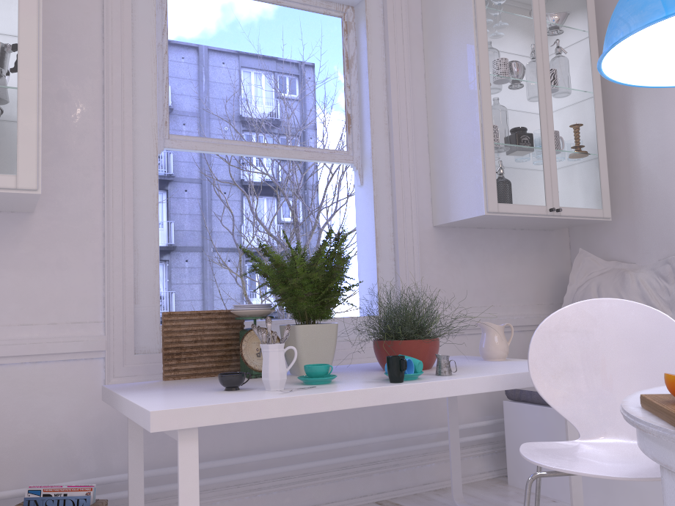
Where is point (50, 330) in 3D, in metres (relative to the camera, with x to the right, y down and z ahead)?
(-1.04, 0.28, 2.36)

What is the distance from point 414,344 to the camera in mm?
2219

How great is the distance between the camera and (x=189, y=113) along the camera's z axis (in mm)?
2844

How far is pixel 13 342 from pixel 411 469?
70.6 inches

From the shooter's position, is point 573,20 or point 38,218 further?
point 573,20

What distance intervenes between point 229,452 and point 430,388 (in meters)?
1.10

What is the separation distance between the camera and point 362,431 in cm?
293

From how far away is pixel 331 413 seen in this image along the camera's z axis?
9.40 ft

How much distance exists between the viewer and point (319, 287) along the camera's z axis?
7.37ft

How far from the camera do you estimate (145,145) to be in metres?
2.63

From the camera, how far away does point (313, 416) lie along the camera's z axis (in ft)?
9.26

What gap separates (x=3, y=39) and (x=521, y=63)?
2.19 m

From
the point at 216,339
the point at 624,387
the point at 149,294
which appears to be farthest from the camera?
the point at 149,294

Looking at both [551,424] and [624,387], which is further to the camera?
[551,424]

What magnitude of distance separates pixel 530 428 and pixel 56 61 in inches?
97.9

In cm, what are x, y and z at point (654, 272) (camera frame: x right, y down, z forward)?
(155, 10, 318)

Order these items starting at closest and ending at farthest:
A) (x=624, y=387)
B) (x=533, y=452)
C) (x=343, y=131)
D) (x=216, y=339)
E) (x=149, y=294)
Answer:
(x=533, y=452)
(x=624, y=387)
(x=216, y=339)
(x=149, y=294)
(x=343, y=131)

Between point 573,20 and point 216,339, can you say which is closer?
point 216,339

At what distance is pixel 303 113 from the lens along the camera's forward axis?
311 cm

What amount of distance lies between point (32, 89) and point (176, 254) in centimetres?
400

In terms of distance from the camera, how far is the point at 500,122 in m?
2.97

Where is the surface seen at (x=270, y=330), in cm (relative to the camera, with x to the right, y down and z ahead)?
(-20, 22, 189)

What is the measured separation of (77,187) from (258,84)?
0.99 m
